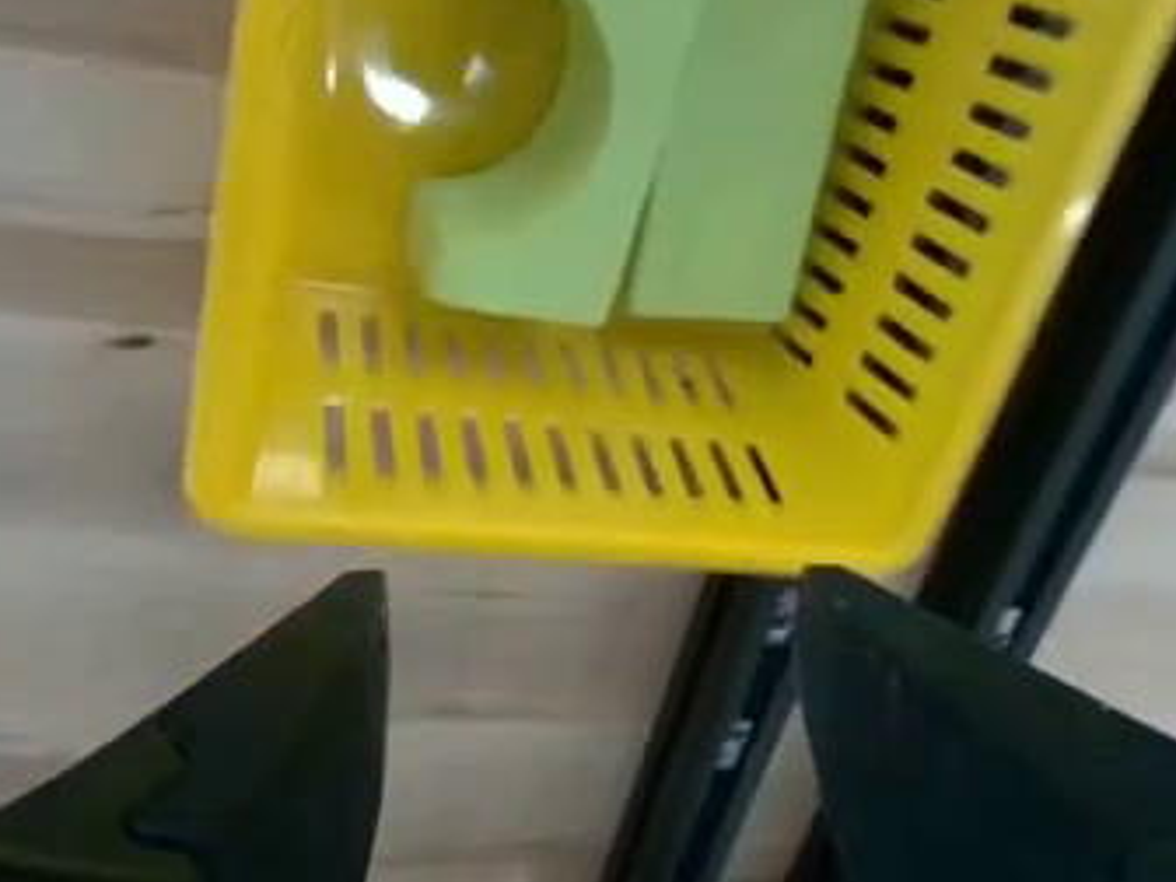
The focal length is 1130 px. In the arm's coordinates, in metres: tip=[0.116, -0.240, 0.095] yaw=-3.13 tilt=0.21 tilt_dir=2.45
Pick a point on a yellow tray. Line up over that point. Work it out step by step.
Yellow tray: at (512, 439)
Where the gripper would land: (490, 318)
Error right in the picture ≈ 0.003 m
Error up in the picture ≈ -0.017 m
Picture right, in the arm's axes = (cos(yaw), sin(yaw)) = (cos(-3.13), sin(-3.13)) = (-1.000, -0.012)
Picture up, in the arm's axes = (-sin(yaw), cos(yaw)) = (0.012, -1.000)
Move = error right × picture right + error up × picture up = 0.003 × (-1.000, -0.012) + (-0.017) × (0.012, -1.000) = (-0.003, 0.017) m
New position = tip + move = (0.116, -0.240) + (-0.003, 0.017) = (0.113, -0.223) m
Length of the move = √((-0.003)² + 0.017²) = 0.017 m
Lined up before moving (within 0.02 m)? 0.017 < 0.02, so yes
